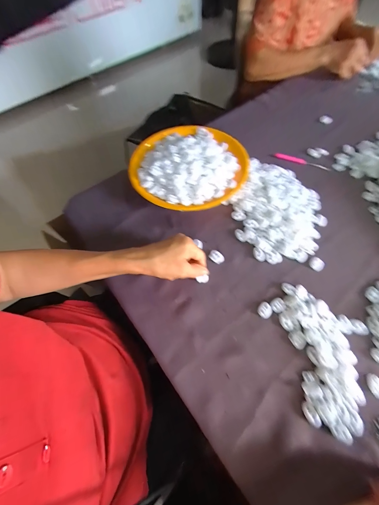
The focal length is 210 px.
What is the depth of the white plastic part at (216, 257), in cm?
37.6
